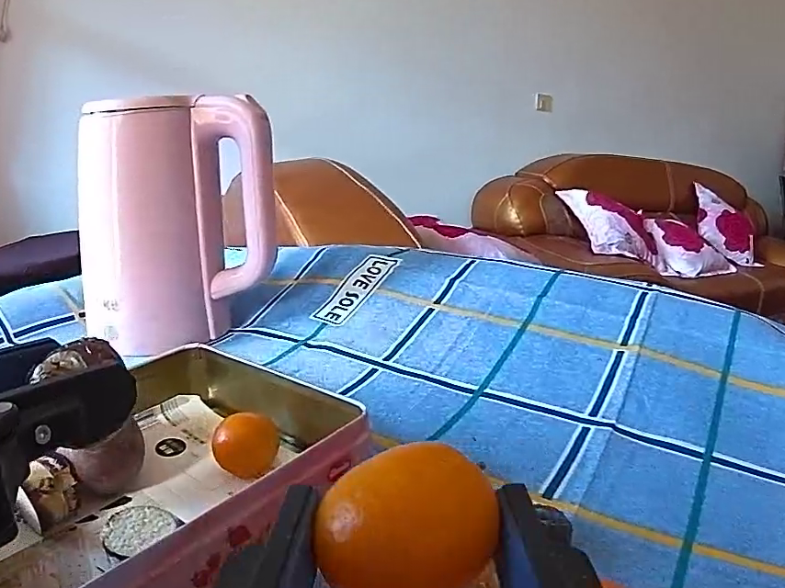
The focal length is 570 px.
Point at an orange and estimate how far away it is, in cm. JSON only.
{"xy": [407, 523], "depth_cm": 10.1}
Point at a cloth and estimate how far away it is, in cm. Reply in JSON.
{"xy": [750, 473], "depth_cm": 27.9}
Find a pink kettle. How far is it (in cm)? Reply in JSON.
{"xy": [153, 249], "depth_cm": 42.1}
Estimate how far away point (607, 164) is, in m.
2.641
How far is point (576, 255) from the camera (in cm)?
210.1
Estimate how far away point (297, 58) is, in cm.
212.8
